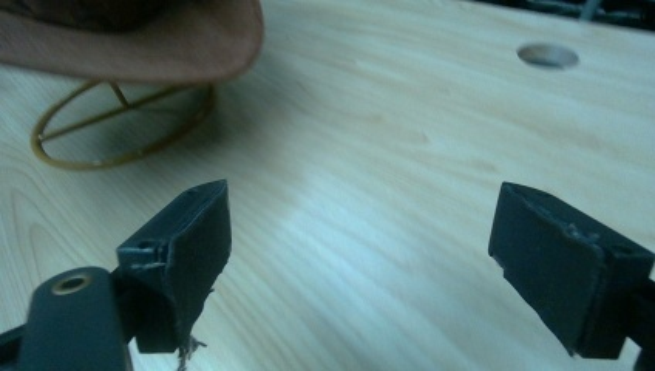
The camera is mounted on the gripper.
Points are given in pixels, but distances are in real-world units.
(1) What's the as-the-crow-flies distance from point (453, 217) to point (566, 62)? Don't use digits.
Solution: Two hundred sixteen millimetres
(2) Point (566, 62) — depth? Don't use digits.
Solution: Two hundred ninety-nine millimetres
(3) From the camera's viewpoint, is point (424, 296) closer in than point (388, 34)? Write 1 for yes and 0 for no.
Solution: 1
(4) nearer the camera? point (305, 65) or point (439, 241)
Solution: Point (439, 241)
(5) Is it more than 70 millimetres from the camera to point (349, 354)? Write 1 for yes and 0 for no.
Solution: 1
